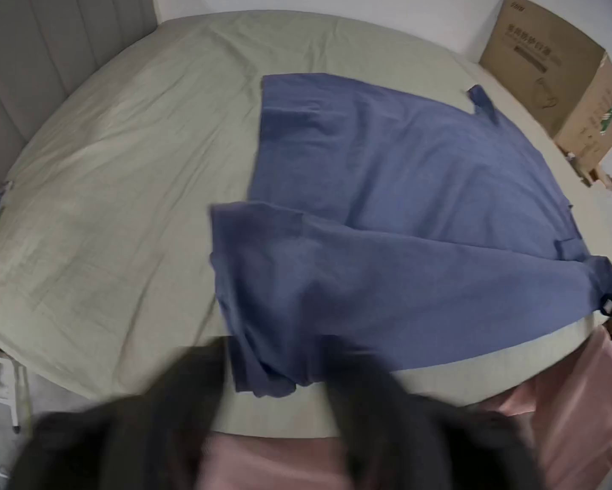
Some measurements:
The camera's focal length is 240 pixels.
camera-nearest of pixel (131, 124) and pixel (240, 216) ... pixel (240, 216)
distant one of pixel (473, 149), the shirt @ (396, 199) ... pixel (473, 149)
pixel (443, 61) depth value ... 0.571 metres
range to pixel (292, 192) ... 0.214 metres
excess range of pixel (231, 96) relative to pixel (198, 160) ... 0.063 metres
